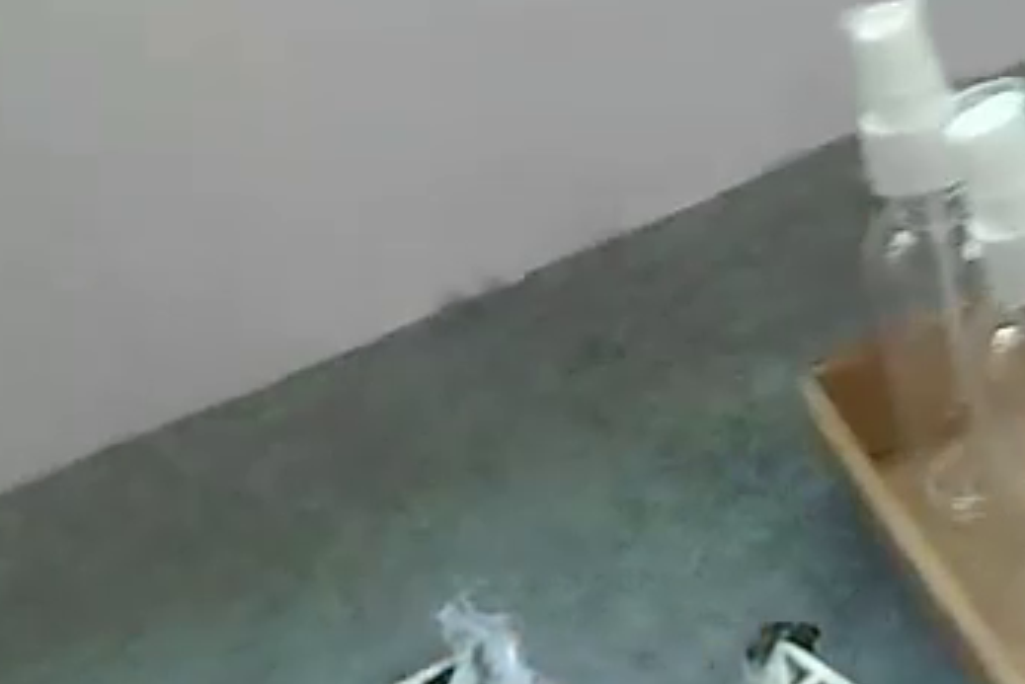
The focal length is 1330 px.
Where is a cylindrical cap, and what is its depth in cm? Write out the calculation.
Position in the image: (902, 81)
Edges: (888, 1), (919, 194)
Span in the image = sqrt((919 - 888)^2 + (194 - 1)^2) = 195 px
True span: about 4.4 cm
Distance = focal length * true span / span in the image = 1330 * 4.4 / 195 = 30.0 cm
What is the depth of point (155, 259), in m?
0.51
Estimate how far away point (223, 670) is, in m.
0.42
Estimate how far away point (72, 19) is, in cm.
44.8
